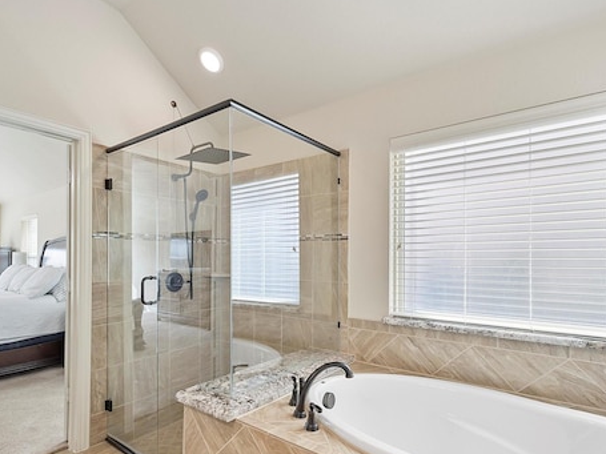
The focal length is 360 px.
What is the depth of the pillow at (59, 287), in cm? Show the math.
Endpoints: (66, 272), (50, 294)
Real size ~ 32.9 cm
Apparent size = sqrt((66 - 50)**2 + (294 - 272)**2) = 27 px
Depth = focal length * real size / apparent size = 360 * 32.9 / 27 = 438.7 cm
